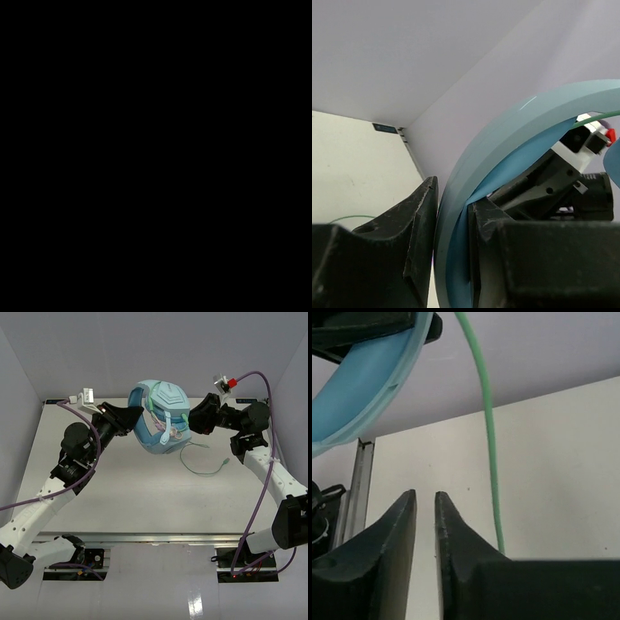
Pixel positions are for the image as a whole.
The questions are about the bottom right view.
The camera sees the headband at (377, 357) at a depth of 20 centimetres.
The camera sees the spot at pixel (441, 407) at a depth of 88 centimetres.
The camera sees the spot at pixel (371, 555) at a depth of 8 centimetres.
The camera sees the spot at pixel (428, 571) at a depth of 56 centimetres.
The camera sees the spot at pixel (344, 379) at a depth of 20 centimetres.
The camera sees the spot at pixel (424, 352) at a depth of 78 centimetres.
